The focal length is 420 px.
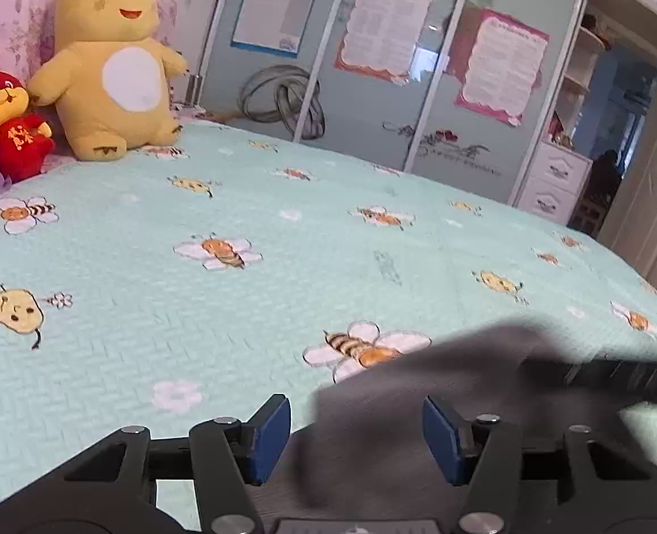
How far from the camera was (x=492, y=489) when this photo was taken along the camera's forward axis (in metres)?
0.063

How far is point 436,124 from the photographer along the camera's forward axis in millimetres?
2221

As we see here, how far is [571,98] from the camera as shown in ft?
7.833

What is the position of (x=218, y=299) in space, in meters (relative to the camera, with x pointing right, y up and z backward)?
(-0.145, -0.041, -0.547)

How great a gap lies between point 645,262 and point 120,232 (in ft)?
9.396

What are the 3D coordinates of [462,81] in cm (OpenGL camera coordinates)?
(71.5, 103.7, -209.9)

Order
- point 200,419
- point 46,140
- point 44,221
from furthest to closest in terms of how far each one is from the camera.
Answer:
point 46,140, point 44,221, point 200,419

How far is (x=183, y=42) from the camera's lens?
1953 millimetres

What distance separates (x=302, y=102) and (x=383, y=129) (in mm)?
482

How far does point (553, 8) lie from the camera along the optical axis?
1.811 meters

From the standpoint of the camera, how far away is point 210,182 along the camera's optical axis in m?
0.955

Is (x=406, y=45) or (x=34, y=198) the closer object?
(x=34, y=198)

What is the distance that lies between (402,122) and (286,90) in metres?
0.673

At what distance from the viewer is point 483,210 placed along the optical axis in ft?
4.431

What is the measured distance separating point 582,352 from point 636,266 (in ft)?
7.565

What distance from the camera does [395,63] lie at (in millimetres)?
2129

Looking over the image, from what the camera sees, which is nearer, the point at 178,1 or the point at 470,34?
the point at 178,1
